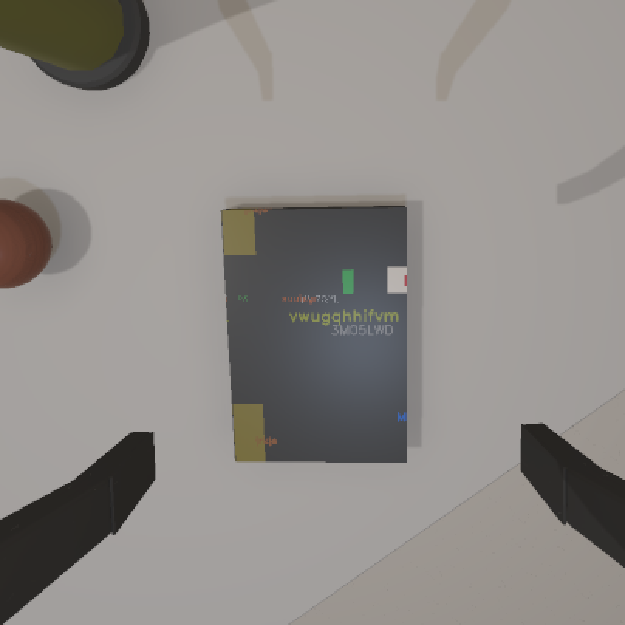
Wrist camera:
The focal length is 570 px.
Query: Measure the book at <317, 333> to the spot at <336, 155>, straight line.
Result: about 5.4 inches
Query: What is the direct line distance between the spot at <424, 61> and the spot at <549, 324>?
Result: about 8.8 inches
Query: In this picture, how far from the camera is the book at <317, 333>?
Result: about 17.3 inches
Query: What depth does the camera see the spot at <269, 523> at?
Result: about 20.0 inches
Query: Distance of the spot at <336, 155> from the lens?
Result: about 16.8 inches
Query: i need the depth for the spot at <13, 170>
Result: about 17.8 inches
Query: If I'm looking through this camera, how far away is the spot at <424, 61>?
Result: about 16.0 inches
